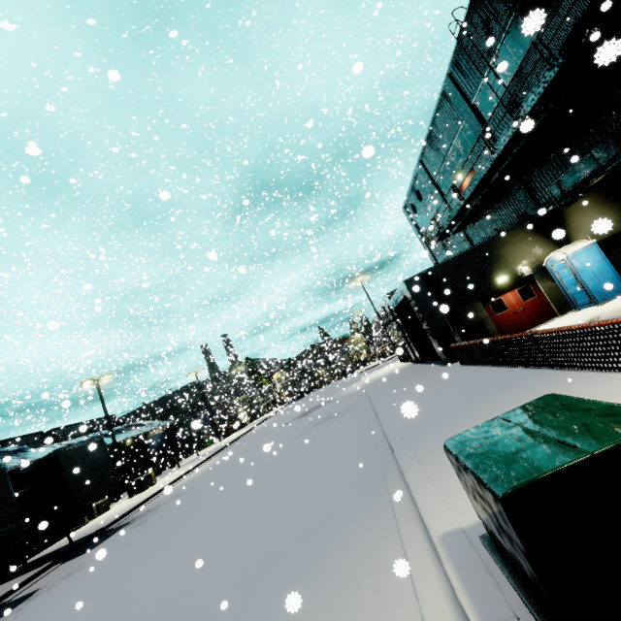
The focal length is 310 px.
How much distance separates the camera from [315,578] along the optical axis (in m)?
4.39

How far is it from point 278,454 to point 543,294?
1560cm

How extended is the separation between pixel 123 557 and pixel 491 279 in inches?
759

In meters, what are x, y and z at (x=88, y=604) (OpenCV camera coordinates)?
(-5.29, 7.02, 7.41)

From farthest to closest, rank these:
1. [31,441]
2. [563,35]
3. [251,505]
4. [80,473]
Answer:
[31,441] > [80,473] > [563,35] > [251,505]

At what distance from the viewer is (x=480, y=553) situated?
3107 mm

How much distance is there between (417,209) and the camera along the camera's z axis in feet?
103

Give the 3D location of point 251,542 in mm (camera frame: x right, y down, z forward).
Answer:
(-1241, 4915, 6566)

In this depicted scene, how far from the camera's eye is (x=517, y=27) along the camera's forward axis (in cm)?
1341

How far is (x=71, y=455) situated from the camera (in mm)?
14633

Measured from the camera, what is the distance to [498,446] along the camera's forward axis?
262 centimetres

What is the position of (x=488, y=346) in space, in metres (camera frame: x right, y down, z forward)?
(6.15, 1.26, 10.72)

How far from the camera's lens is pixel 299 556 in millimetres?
5168

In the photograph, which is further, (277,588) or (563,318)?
(563,318)

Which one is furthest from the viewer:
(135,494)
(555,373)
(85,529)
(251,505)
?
(135,494)

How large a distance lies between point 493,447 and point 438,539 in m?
1.69

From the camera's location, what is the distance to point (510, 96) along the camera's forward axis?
48.4 ft

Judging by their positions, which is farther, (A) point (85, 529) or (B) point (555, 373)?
(A) point (85, 529)

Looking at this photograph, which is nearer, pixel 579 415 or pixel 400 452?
pixel 579 415

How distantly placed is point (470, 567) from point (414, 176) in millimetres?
30621

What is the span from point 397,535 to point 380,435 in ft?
17.5

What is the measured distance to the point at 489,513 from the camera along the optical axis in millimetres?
2543

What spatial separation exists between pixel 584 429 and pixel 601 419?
0.16 meters
